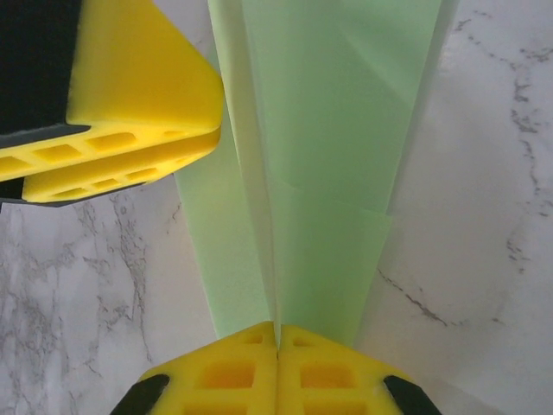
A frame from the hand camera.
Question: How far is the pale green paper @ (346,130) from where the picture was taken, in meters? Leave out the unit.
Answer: 0.098

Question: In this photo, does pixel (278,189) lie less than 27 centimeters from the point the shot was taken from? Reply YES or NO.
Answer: YES.

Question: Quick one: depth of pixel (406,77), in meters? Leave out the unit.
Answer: 0.091

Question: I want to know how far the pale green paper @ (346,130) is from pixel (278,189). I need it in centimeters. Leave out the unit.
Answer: 2.8

